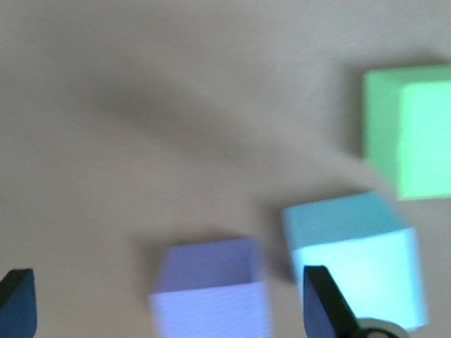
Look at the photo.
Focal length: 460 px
Measured from the gripper's fingertips, the farther of the green block at column 446, row 131 and the purple block at column 212, row 309 is the green block.
With respect to the light blue block at column 356, row 258, the fingertips show up on the left side of the frame.
The way the light blue block at column 356, row 258 must go, vertically in the frame, to land at the green block at column 446, row 131 is up.
